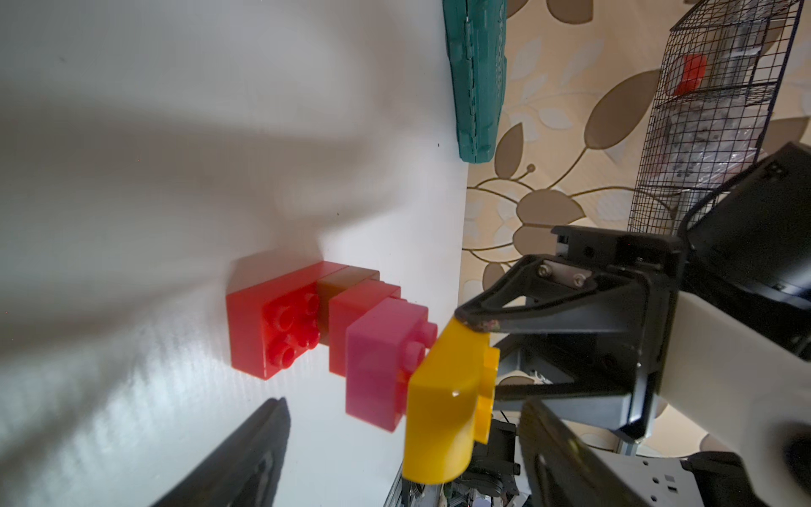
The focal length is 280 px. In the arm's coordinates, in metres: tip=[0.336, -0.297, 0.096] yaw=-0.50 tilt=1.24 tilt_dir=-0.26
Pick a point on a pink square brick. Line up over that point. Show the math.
Pink square brick: at (390, 336)
Where the gripper would land: (381, 406)
Error right in the image: about 0.006 m
Error up in the image: about 0.023 m
Image right, in the arm's axes = (cos(yaw), sin(yaw)) = (cos(-0.50), sin(-0.50)) = (0.878, -0.479)
Image up, in the arm's axes = (-sin(yaw), cos(yaw)) = (0.479, 0.878)
Move = error right * image right + error up * image up = 0.006 * (0.878, -0.479) + 0.023 * (0.479, 0.878) = (0.016, 0.017) m
Goal = tip + move = (0.336, -0.297) + (0.016, 0.017) = (0.352, -0.280) m
Length of the move = sqrt(0.016^2 + 0.017^2) = 0.023 m
Lined up to begin with (within 0.02 m)? 0.023 >= 0.02, so no
